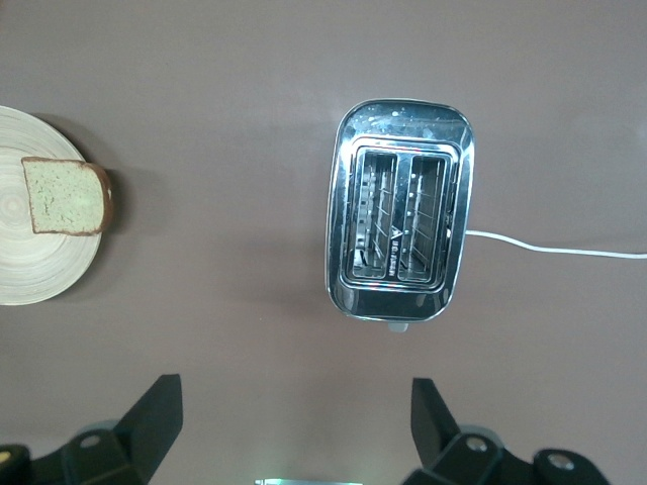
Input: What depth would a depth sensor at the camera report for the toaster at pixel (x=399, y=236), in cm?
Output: 44.2
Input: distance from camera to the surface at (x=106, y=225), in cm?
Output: 57.9
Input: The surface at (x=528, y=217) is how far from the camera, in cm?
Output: 61.4
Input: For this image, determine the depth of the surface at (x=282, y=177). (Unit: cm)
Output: 60.9
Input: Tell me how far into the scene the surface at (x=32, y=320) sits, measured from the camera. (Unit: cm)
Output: 66.0
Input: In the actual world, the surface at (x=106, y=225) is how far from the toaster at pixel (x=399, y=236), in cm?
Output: 43.3
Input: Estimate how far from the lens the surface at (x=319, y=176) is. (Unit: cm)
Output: 60.8
